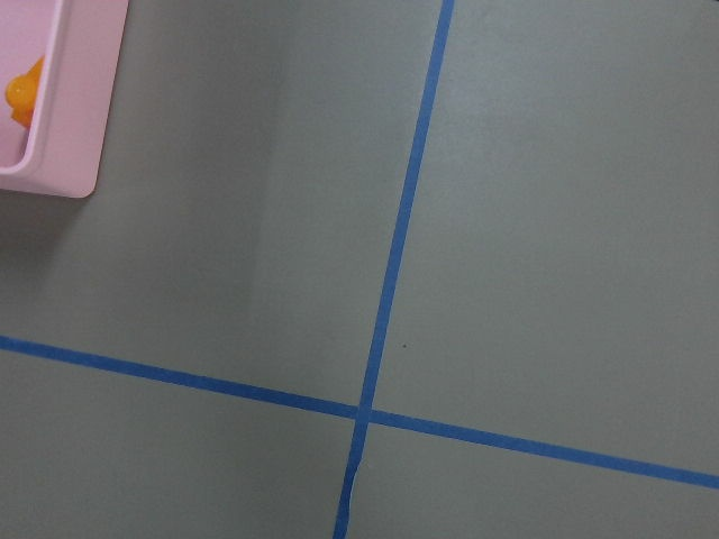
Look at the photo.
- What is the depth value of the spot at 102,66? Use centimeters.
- The spot at 102,66 sits about 38.7 cm away.
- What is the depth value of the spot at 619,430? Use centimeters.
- The spot at 619,430 sits about 40.5 cm away.
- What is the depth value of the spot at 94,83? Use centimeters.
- The spot at 94,83 sits about 37.8 cm away.
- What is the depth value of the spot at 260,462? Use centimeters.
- The spot at 260,462 sits about 38.8 cm away.
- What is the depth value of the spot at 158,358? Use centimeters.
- The spot at 158,358 sits about 39.3 cm away.
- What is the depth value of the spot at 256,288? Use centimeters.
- The spot at 256,288 sits about 40.2 cm away.
